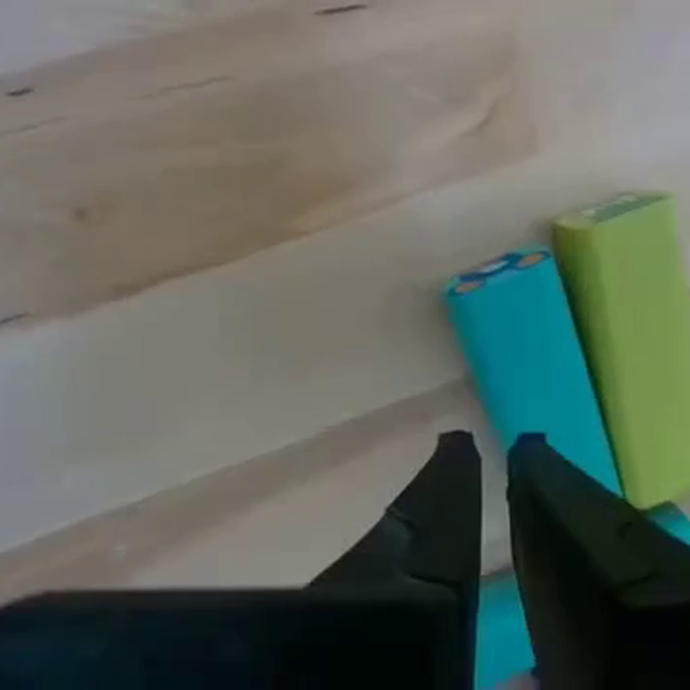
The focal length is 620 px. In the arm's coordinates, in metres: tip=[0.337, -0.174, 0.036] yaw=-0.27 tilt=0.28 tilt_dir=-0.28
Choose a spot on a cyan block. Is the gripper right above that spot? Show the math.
Cyan block: pixel (520, 355)
Where the gripper would land: (431, 372)
Offset right in the image ≈ 0.017 m
Offset up in the image ≈ 0.008 m
Image right, in the arm's axes = (cos(yaw), sin(yaw)) = (cos(-0.27), sin(-0.27)) = (0.964, -0.267)
Image up, in the arm's axes = (-sin(yaw), cos(yaw)) = (0.267, 0.964)
Move = offset right * image right + offset up * image up = 0.017 * (0.964, -0.267) + 0.008 * (0.267, 0.964) = (0.019, 0.003) m
Target = tip + move = (0.337, -0.174) + (0.019, 0.003) = (0.356, -0.171) m
Length of the move = sqrt(0.019^2 + 0.003^2) = 0.019 m
Lined up (within 0.02 m)? 0.019 < 0.02, so yes
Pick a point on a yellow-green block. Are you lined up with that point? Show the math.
Yellow-green block: pixel (635, 345)
Where the gripper would land: (431, 372)
Offset right in the image ≈ 0.046 m
Offset up in the image ≈ 0.007 m
Image right, in the arm's axes = (cos(yaw), sin(yaw)) = (cos(-0.27), sin(-0.27)) = (0.964, -0.267)
Image up, in the arm's axes = (-sin(yaw), cos(yaw)) = (0.267, 0.964)
Move = offset right * image right + offset up * image up = 0.046 * (0.964, -0.267) + 0.007 * (0.267, 0.964) = (0.046, -0.006) m
Target = tip + move = (0.337, -0.174) + (0.046, -0.006) = (0.383, -0.180) m
Length of the move = sqrt(0.046^2 + (-0.006)^2) = 0.046 m
Lined up (within 0.02 m)? 0.046 >= 0.02, so no
